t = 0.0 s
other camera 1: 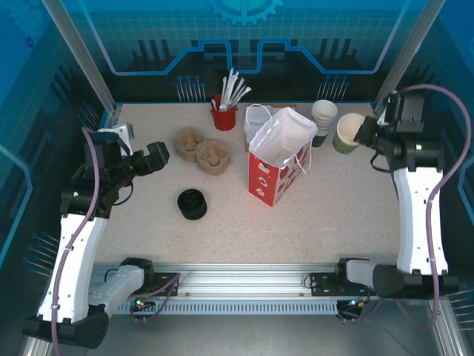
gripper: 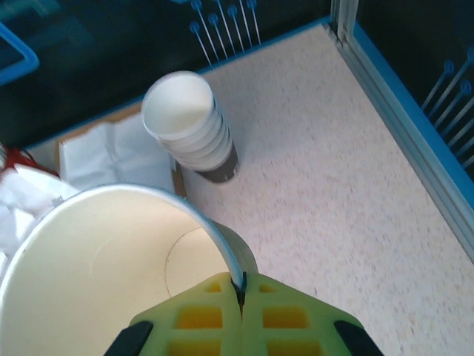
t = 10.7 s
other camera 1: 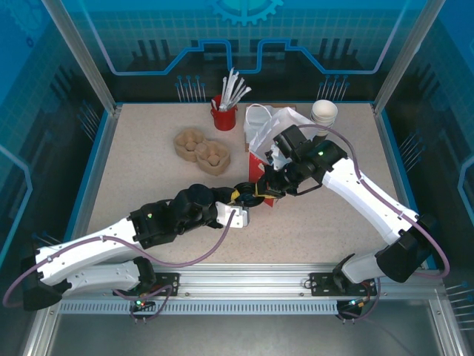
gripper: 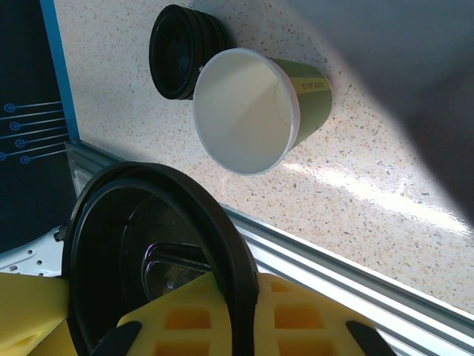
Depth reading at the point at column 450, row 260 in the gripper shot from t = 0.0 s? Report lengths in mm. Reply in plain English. Measured from the camera, the point at column 450, row 260 in the gripper shot from t = 0.0 s is 379 millimetres away.
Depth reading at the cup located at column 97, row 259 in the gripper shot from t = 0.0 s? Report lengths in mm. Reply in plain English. In camera coordinates, the cup located at column 97, row 259 in the gripper shot from t = 0.0 s has a depth of 128 millimetres.
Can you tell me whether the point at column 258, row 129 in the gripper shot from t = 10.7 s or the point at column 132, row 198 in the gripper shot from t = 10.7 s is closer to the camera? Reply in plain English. Of the point at column 258, row 129 in the gripper shot from t = 10.7 s and the point at column 132, row 198 in the gripper shot from t = 10.7 s, the camera is closer to the point at column 132, row 198 in the gripper shot from t = 10.7 s.
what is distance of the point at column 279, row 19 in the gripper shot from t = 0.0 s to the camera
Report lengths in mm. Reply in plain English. The camera is separated from the point at column 279, row 19 in the gripper shot from t = 0.0 s by 558 millimetres.
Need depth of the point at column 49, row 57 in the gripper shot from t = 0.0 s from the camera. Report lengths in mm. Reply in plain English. The point at column 49, row 57 in the gripper shot from t = 0.0 s sits 491 millimetres from the camera.
